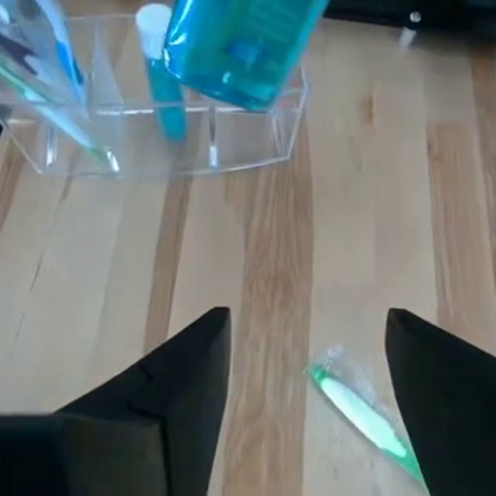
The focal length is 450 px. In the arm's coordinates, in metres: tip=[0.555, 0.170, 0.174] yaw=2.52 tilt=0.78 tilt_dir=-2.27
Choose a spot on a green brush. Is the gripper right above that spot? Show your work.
Green brush: at (378, 429)
Spot straight below the gripper: (260, 398)
Offset right in the image ≈ 0.069 m
Offset up in the image ≈ -0.017 m
Image right, in the arm's axes = (cos(yaw), sin(yaw)) = (cos(2.52), sin(2.52)) = (-0.813, 0.582)
Image up, in the arm's axes = (-sin(yaw), cos(yaw)) = (-0.582, -0.813)
Move = offset right · image right + offset up · image up = 0.069 · (-0.813, 0.582) + (-0.017) · (-0.582, -0.813) = (-0.046, 0.054) m
Target = tip + move = (0.555, 0.170) + (-0.046, 0.054) = (0.509, 0.224) m
Distance to move = √((-0.046)² + 0.054²) = 0.071 m
Lined up (within 0.02 m)? 0.071 ≥ 0.02, so no
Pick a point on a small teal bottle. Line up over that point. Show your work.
Small teal bottle: at (150, 40)
Spot straight below the gripper: (260, 398)
Offset right in the image ≈ -0.070 m
Offset up in the image ≈ 0.181 m
Image right, in the arm's axes = (cos(yaw), sin(yaw)) = (cos(2.52), sin(2.52)) = (-0.813, 0.582)
Image up, in the arm's axes = (-sin(yaw), cos(yaw)) = (-0.582, -0.813)
Move = offset right · image right + offset up · image up = -0.070 · (-0.813, 0.582) + 0.181 · (-0.582, -0.813) = (-0.048, -0.188) m
Target = tip + move = (0.555, 0.170) + (-0.048, -0.188) = (0.507, -0.018) m
Distance to move = √((-0.048)² + (-0.188)²) = 0.194 m
Lined up to begin with (within 0.02 m)? 0.194 ≥ 0.02, so no
